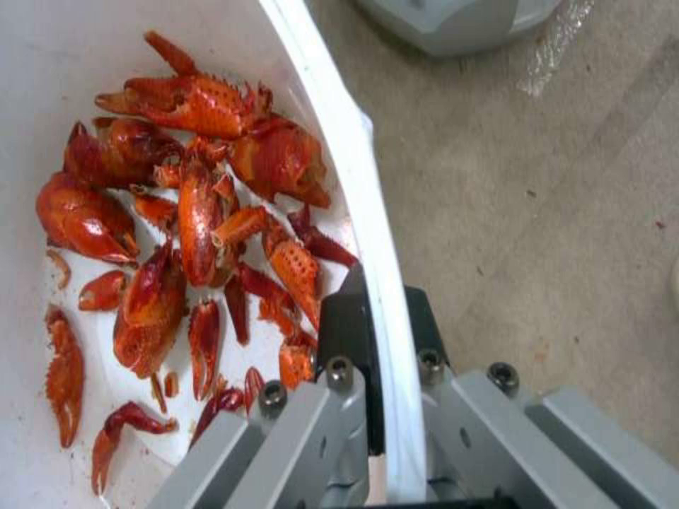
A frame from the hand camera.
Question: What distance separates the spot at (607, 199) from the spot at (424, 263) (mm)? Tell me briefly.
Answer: That's roughly 359 mm.

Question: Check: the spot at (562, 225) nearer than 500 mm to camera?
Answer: no

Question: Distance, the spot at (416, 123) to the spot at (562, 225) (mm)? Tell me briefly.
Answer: About 332 mm, straight-line.

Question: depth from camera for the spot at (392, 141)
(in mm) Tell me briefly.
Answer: The depth is 762 mm.

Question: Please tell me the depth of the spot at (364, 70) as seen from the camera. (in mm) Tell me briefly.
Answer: Roughly 769 mm.

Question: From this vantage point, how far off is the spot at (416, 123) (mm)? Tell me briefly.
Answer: It's about 748 mm away.

